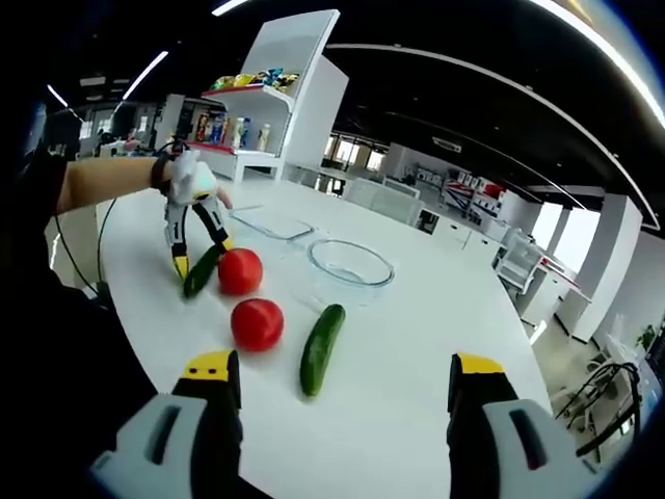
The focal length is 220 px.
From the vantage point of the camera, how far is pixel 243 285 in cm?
29.9

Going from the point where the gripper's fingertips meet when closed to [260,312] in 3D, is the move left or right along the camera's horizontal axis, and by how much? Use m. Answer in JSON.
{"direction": "left", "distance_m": 0.109}

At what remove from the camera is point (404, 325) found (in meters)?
0.367

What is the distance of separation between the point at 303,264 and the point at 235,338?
255 mm

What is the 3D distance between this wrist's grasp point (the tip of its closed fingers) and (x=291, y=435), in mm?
142

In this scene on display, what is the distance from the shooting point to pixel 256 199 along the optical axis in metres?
0.803

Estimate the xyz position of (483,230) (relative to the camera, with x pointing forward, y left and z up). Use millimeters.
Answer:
(2213, -1613, 239)

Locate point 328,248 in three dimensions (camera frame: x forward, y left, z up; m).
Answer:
(0.458, 0.037, 0.003)

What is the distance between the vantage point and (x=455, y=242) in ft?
7.179

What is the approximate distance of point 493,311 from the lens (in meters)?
0.506

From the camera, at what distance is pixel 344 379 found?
0.774 feet

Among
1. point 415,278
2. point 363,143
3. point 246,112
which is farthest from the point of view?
point 363,143

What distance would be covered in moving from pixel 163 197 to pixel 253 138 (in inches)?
33.23

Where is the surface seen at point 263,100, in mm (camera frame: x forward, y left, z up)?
(1015, 497, 898)

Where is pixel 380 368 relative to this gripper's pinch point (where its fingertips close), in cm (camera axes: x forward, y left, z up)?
(13.8, -3.5, -10.6)

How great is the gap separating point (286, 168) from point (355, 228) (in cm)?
237.8

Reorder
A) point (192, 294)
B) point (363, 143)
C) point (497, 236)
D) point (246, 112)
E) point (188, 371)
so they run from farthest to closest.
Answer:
1. point (363, 143)
2. point (497, 236)
3. point (246, 112)
4. point (192, 294)
5. point (188, 371)

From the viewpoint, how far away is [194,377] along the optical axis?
0.064 meters

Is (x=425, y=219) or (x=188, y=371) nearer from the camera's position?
(x=188, y=371)

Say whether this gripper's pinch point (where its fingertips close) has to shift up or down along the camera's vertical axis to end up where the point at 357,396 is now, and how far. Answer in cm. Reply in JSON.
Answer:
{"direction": "down", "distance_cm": 11.7}

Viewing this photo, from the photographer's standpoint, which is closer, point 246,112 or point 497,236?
point 246,112

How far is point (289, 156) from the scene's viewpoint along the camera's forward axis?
2.741 metres

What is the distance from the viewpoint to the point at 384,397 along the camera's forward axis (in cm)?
22.3

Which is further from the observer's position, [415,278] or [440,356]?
[415,278]

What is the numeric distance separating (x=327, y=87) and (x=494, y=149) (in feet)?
12.805

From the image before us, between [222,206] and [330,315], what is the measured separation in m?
0.575

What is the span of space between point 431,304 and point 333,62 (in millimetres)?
3987
